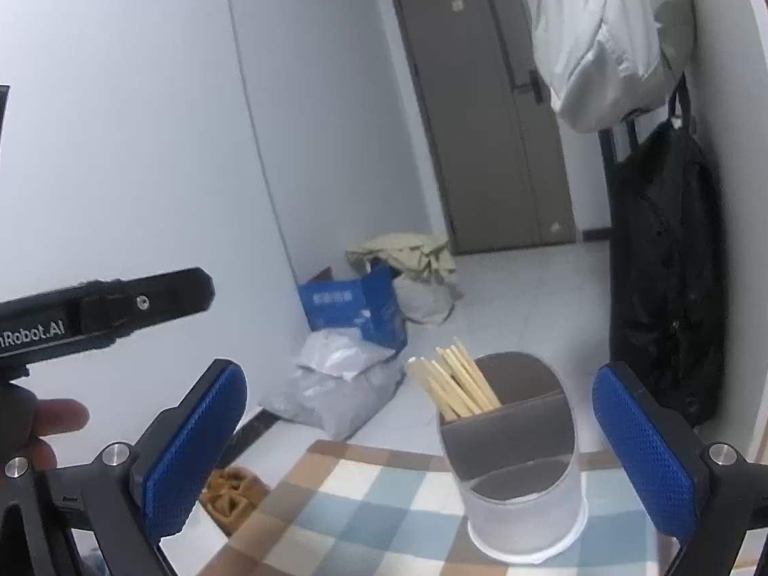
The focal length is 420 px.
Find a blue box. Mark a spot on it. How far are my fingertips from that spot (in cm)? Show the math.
Where the fingertips would meet: pixel (426, 356), depth ≈ 12.9 cm
Blue box: pixel (365, 303), depth ≈ 147.0 cm
Forward = object depth - fingertip depth = 147.0 - 12.9 = 134.1 cm
Right of the fingertips ≈ -20.6 cm
Down from the fingertips ≈ 18.3 cm
Straight-line distance = √(forward² + right² + down²) = √(134.1² + (-20.6)² + 18.3²) = 136.9 cm
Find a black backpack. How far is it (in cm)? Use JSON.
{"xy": [665, 196], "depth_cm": 43.2}
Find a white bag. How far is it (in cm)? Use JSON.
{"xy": [612, 34], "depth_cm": 34.1}
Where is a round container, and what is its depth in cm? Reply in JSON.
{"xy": [515, 461], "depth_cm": 30.4}
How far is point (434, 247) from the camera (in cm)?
174.7
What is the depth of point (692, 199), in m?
0.42
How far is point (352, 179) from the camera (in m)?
2.01
